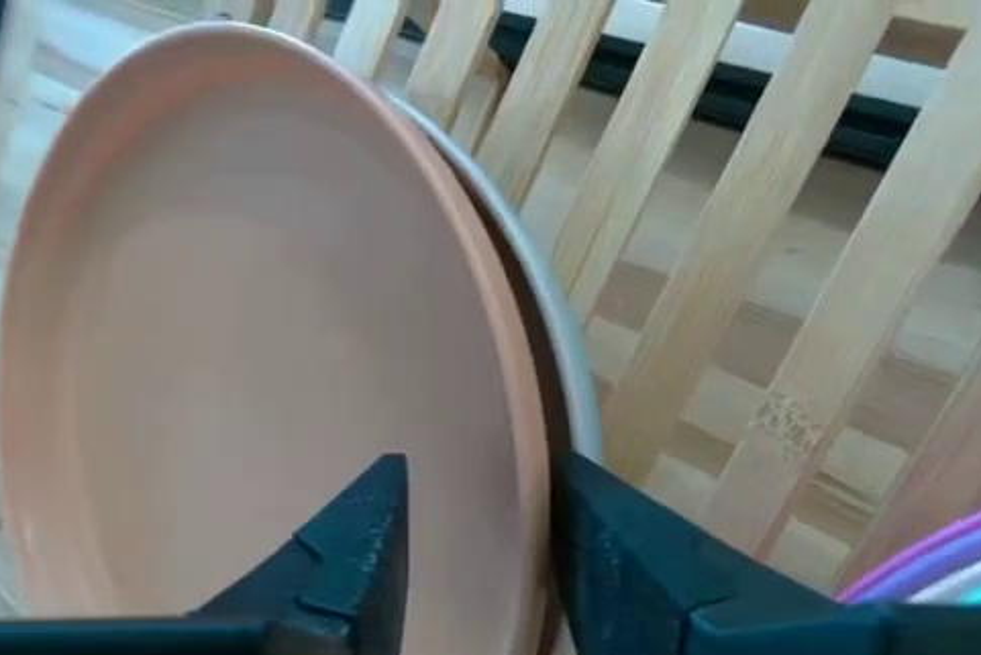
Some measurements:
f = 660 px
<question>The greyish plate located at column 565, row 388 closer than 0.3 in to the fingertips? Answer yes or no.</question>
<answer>No.</answer>
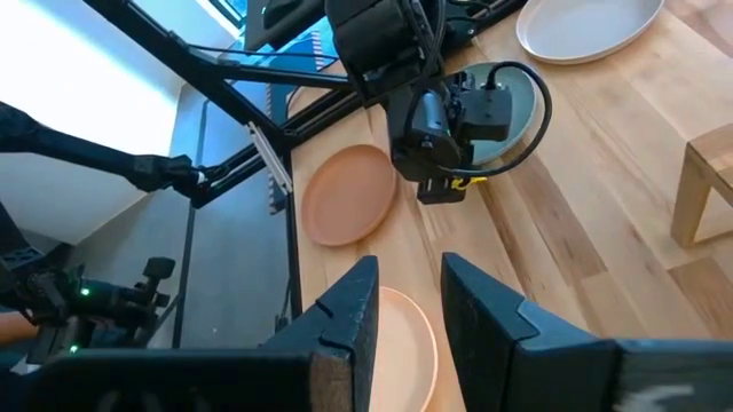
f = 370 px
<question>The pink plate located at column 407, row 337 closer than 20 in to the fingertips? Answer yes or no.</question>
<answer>Yes.</answer>
